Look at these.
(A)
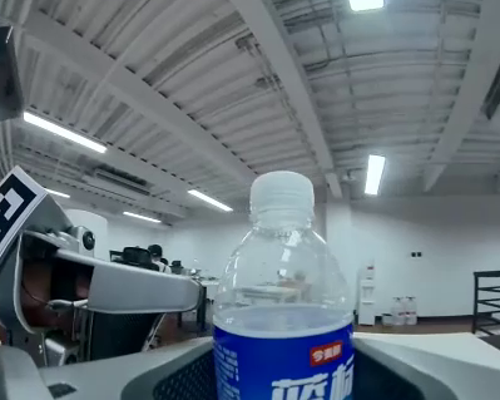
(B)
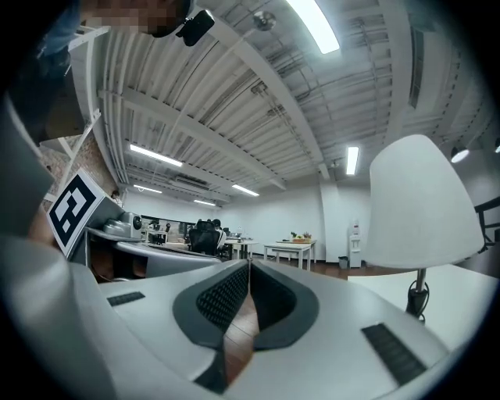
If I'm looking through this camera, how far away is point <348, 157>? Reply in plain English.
In this image, the depth of point <348, 157> is roughly 1.74 m.
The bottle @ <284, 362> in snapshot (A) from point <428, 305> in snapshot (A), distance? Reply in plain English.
The segment joining the bottle @ <284, 362> in snapshot (A) and point <428, 305> in snapshot (A) has a length of 3.90 m.
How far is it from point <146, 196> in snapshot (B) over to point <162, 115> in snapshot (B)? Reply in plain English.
Point <146, 196> in snapshot (B) and point <162, 115> in snapshot (B) sit about 3.78 m from each other.
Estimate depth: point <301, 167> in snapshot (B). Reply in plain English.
Judging by eye, point <301, 167> in snapshot (B) is 3.20 m from the camera.
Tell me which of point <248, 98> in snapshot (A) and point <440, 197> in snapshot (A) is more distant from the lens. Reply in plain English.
Comparing point <440, 197> in snapshot (A) and point <248, 98> in snapshot (A), the more distant object is point <440, 197> in snapshot (A).
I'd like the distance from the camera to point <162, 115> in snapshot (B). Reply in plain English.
The z-distance from the camera to point <162, 115> in snapshot (B) is 1.33 m.
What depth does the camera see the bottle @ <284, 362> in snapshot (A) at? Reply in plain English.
The distance between the lens and the bottle @ <284, 362> in snapshot (A) is 0.05 m.
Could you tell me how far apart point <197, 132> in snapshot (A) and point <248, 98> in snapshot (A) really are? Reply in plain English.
Point <248, 98> in snapshot (A) lies at a distance from point <197, 132> in snapshot (A) of about 0.83 m.
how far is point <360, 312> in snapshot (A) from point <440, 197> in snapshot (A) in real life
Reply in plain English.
The estimated distance from point <360, 312> in snapshot (A) to point <440, 197> in snapshot (A) is 2.66 m.
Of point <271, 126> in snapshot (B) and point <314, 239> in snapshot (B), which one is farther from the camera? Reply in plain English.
Depth comparison of point <314, 239> in snapshot (B) and point <271, 126> in snapshot (B): the farther is point <314, 239> in snapshot (B).
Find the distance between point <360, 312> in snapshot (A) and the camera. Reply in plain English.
The camera sees point <360, 312> in snapshot (A) at a depth of 2.37 m.
